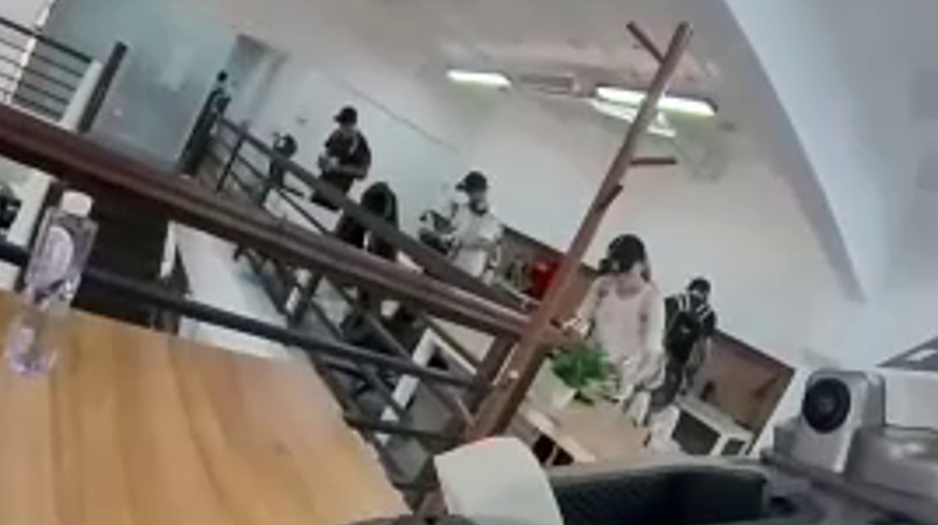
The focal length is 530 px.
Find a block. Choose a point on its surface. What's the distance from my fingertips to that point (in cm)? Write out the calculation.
Where the fingertips would meet: at (470, 501), depth ≈ 11.0 cm
Block: at (502, 484), depth ≈ 11.3 cm
Ahead = object depth - fingertip depth = 11.3 - 11.0 = 0.3 cm
Right of the fingertips ≈ 0.7 cm
Down from the fingertips ≈ -0.2 cm
Total distance = sqrt(ahead^2 + right^2 + down^2) = sqrt(0.3^2 + 0.7^2 + (-0.2)^2) = 0.8 cm
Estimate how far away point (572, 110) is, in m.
5.39
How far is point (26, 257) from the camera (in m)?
0.78
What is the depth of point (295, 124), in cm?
589.7
